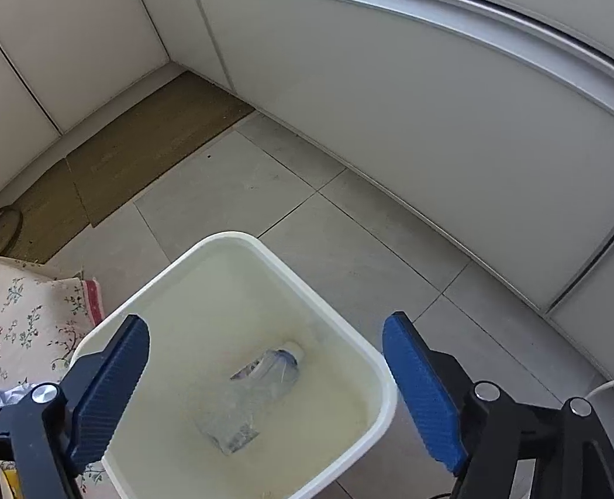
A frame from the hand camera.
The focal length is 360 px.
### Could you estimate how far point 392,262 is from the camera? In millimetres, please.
572 millimetres.

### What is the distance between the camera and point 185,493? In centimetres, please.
28.1 centimetres.

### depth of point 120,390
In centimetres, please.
8.2 centimetres.

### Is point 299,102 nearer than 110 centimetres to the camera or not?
Yep.

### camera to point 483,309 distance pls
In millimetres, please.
500 millimetres.

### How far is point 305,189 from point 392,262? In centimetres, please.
22.3 centimetres.

